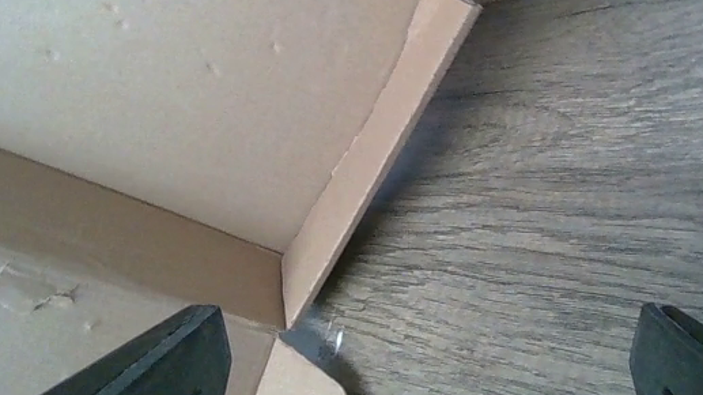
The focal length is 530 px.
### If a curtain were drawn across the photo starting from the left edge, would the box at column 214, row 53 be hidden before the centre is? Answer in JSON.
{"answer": "yes"}

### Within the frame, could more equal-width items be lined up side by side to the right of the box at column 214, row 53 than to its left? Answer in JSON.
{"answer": "yes"}

